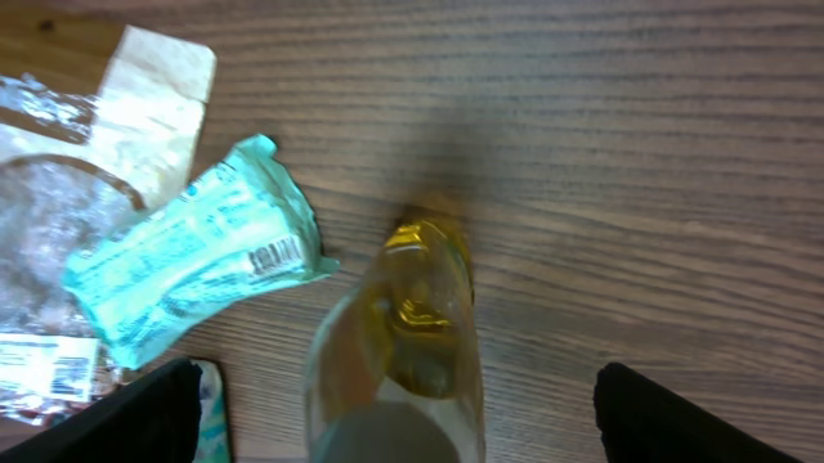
- Could you tell me how far to the left or right the teal packet at (224, 248) is from the fingers? Tell me briefly.
- Estimate: 8.9 cm to the left.
- What's the sideways correction so the jaws line up with the barcode at (276, 256)? Tell me briefly.
- 6.5 cm to the left or so.
- Compute the distance along the gripper's forward axis from the finger tips to the barcode at (276, 256). Tell me briefly.
- Looks like 10.8 cm.
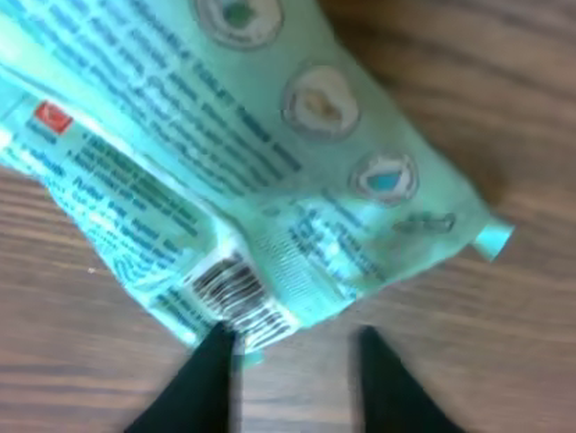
- Could you tell me how far to the left or right the green packet at (127, 59) is from the fingers? Tell me briefly.
- Estimate: 2.5 cm to the left.
- What's the sideways correction so the jaws line up with the barcode at (230, 288)? Tell me briefly.
- 1.6 cm to the left or so.
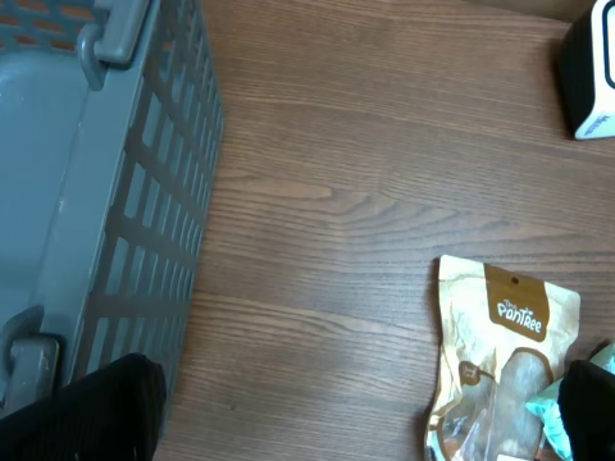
- Could you tell me how far to the left or right the brown pouch at (508, 313) is from the fingers? Tell me briefly.
- Estimate: 13.4 cm to the right.
